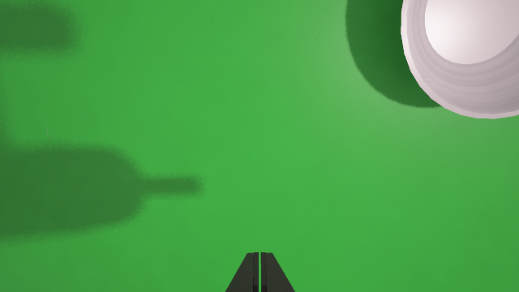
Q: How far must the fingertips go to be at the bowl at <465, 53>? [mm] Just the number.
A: 186
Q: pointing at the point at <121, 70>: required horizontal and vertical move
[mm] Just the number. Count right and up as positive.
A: (-93, 76)
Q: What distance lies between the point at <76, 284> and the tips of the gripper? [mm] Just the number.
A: 212
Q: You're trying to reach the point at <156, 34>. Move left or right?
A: left
